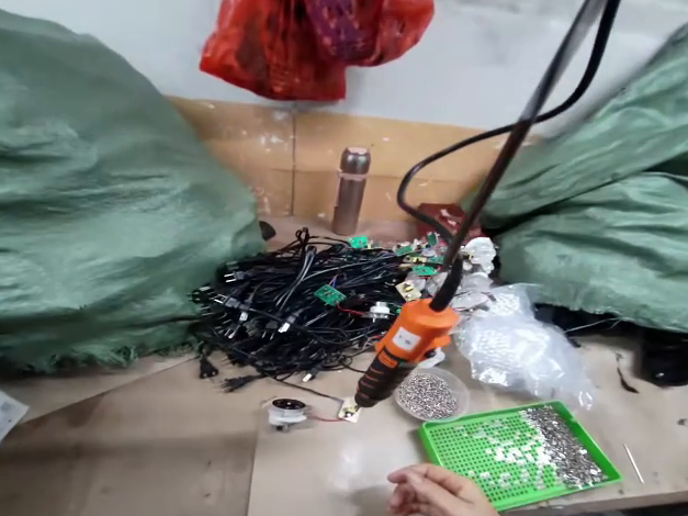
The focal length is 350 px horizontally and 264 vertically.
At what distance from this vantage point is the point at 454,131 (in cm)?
92.0

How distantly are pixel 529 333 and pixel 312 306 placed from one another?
362 mm

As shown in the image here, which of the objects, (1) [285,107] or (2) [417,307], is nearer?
(2) [417,307]

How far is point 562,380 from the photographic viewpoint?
1.700 ft

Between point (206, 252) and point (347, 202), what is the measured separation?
43.8 centimetres

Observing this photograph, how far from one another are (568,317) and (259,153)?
0.846 metres

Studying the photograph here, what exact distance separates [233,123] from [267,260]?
467mm

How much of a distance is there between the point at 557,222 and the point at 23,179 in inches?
33.20

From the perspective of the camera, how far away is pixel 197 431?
1.427 feet

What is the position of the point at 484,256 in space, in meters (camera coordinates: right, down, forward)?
(0.246, 0.002, 0.616)

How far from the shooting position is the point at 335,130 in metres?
0.848

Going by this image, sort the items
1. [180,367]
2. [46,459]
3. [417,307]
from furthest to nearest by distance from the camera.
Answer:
[180,367] > [46,459] > [417,307]

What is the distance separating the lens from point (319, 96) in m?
0.752

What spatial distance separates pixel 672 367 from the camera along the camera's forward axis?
621 mm

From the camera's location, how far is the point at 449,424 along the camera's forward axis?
1.541 ft

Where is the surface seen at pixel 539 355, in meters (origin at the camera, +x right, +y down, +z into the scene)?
(0.316, 0.209, 0.526)

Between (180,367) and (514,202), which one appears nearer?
(180,367)

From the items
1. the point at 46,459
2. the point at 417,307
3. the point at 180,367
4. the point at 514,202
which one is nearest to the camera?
the point at 417,307

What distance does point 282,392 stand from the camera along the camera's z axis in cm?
50.6

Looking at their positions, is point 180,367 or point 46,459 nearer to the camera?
point 46,459

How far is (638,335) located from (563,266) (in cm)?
27.4

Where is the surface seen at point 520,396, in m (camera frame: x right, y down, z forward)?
(0.299, 0.308, 0.532)

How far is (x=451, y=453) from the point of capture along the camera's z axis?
0.432m
